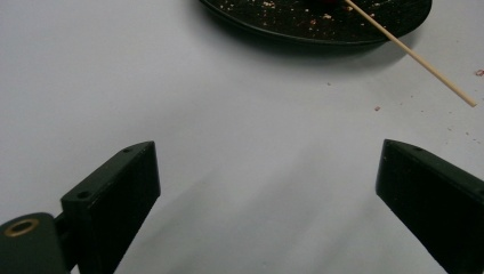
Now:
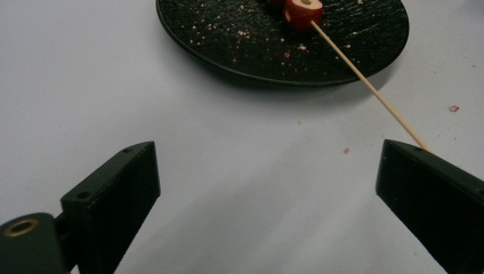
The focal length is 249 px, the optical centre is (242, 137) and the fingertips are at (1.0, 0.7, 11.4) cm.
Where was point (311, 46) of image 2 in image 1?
[335, 15]
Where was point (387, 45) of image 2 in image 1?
[412, 12]
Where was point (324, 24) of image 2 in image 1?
out of view
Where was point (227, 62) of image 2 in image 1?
[257, 24]
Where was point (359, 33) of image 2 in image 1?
[381, 4]
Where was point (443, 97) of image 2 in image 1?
[468, 63]
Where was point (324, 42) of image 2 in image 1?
[347, 12]
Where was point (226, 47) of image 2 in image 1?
[254, 14]
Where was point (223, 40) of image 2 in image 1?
[250, 9]
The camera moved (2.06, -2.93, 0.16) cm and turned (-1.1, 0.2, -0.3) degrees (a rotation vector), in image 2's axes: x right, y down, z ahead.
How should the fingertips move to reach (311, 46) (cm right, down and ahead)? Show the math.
In image 1: (335, 15)
Lens distortion: small
Without the rotation = (335, 15) rotated by (1.1, -0.2, 0.3) degrees = (336, 10)
Parallax in y = 10 - 46 = -36 px
Pixels from centre = 10 - 137 = -127 px
Depth = (focal length * move down - pixels from centre * move ahead) / parallax = (249 * (-2.93) - (-127) * 0.16) / (-36) = (-729.57 - (-20.32)) / (-36) = -709.25 / (-36) = 19.7 cm
Right of the camera = (x - centre x) * depth / focal length = (311 - 242) * 19.7 / 249 = 5.5 cm
Down from the camera = (y - centre y) * depth / focal length = (46 - 137) * 19.7 / 249 = -7.2 cm
From the fingertips = (right, down, depth) - fingertips = (5.5, -7.2, 19.7) - (1.0, 0.7, 11.4) = (4.5, -7.9, 8.3) cm
Between the fingers? no
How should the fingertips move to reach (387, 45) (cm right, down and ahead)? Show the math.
In image 1: (412, 12)
Lens distortion: small
Without the rotation = (412, 12) rotated by (1.1, -0.2, 0.3) degrees = (413, 7)
Parallax in y = 7 - 45 = -38 px
Pixels from centre = 7 - 137 = -130 px
Depth = (focal length * move down - pixels from centre * move ahead) / parallax = (249 * (-2.93) - (-130) * 0.16) / (-38) = (-729.57 - (-20.8)) / (-38) = -708.77 / (-38) = 18.7 cm
Right of the camera = (x - centre x) * depth / focal length = (387 - 242) * 18.7 / 249 = 10.9 cm
Down from the camera = (y - centre y) * depth / focal length = (45 - 137) * 18.7 / 249 = -6.9 cm
From the fingertips = (right, down, depth) - fingertips = (10.9, -6.9, 18.7) - (1.0, 0.7, 11.4) = (9.9, -7.6, 7.3) cm
Between the fingers? no
